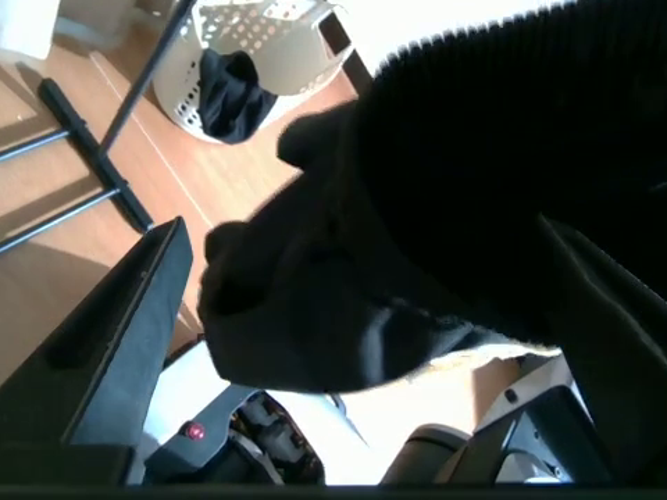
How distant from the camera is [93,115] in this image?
1075 mm

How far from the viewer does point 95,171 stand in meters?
1.040

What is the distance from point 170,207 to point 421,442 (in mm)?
890

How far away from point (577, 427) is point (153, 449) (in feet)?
2.126

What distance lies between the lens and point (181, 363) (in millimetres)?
814

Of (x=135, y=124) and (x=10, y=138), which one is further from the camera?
(x=135, y=124)

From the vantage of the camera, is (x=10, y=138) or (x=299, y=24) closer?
(x=10, y=138)

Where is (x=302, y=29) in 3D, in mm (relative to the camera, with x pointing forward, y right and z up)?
(1212, -85, 589)

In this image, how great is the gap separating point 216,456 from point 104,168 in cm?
67.7

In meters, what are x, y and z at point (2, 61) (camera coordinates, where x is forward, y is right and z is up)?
(0.969, -0.720, 0.409)

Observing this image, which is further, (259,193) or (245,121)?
(259,193)

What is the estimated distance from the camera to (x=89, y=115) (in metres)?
1.067

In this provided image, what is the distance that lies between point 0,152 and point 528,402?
1069mm

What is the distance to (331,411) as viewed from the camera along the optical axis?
38.93 inches

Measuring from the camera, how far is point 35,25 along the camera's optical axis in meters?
0.918

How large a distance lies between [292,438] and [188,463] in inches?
9.85

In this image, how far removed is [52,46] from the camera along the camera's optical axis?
41.24 inches

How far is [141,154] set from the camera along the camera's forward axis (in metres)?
1.123

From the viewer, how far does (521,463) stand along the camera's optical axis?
37.2 cm

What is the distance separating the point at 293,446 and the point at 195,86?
820 mm

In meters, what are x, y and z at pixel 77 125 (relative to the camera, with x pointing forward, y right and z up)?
(1.013, -0.580, 0.281)
